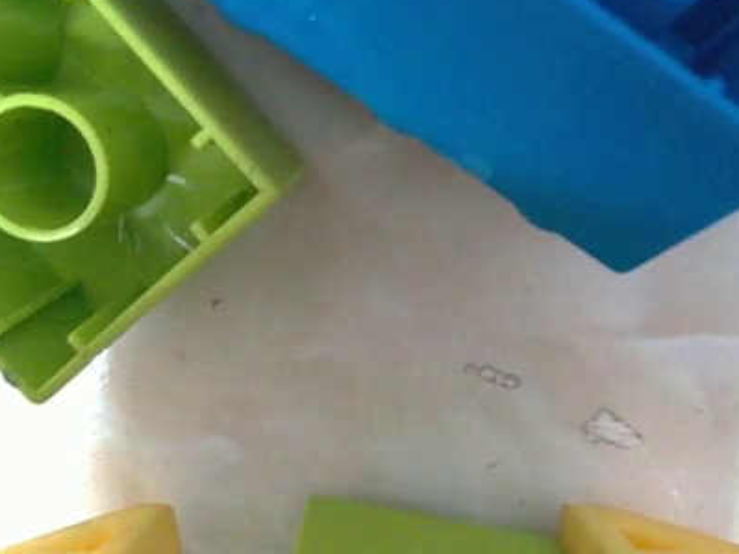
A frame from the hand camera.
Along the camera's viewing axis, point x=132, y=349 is 9.0 cm out.
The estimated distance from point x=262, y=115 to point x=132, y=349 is 3.4 cm.
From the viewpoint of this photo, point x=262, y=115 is 7.9 cm away.
